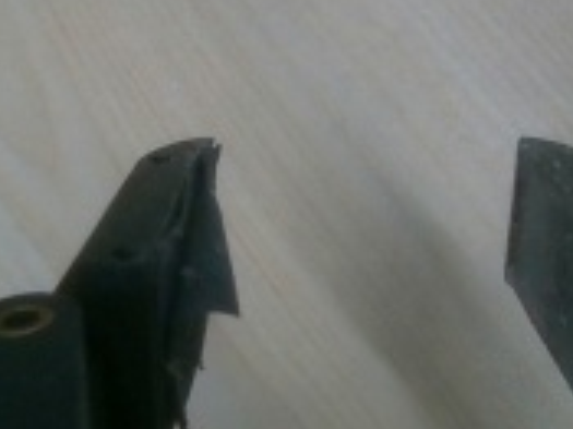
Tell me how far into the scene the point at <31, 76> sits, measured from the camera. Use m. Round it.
Close to 0.16 metres.
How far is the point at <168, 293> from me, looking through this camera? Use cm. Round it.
It's 8 centimetres away.
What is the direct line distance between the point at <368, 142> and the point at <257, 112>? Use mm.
About 24 millimetres, straight-line.
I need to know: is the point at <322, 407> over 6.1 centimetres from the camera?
Yes.
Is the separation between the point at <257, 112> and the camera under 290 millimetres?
Yes.
